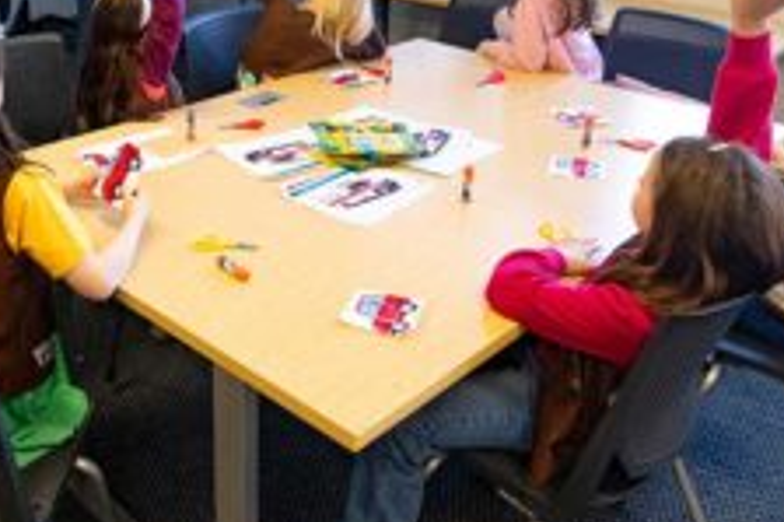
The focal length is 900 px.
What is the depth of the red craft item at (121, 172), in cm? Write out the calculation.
Opposite edges: (136, 145), (105, 202)
Actual size ≈ 12.4 cm
Apparent size = √((136 - 105)² + (202 - 145)²) = 65 px
Distance from the camera = focal length × actual size / apparent size = 900 × 12.4 / 65 = 171.7 cm
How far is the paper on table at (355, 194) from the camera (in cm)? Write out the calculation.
Opposite edges: (297, 195), (426, 194)
Actual size ≈ 25.6 cm
Apparent size = √((426 - 297)² + (195 - 194)²) = 129 px
Distance from the camera = focal length × actual size / apparent size = 900 × 25.6 / 129 = 178.6 cm
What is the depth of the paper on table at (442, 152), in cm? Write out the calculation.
Opposite edges: (334, 117), (492, 154)
Actual size ≈ 37.5 cm
Apparent size = √((492 - 334)² + (154 - 117)²) = 162 px
Distance from the camera = focal length × actual size / apparent size = 900 × 37.5 / 162 = 208.3 cm
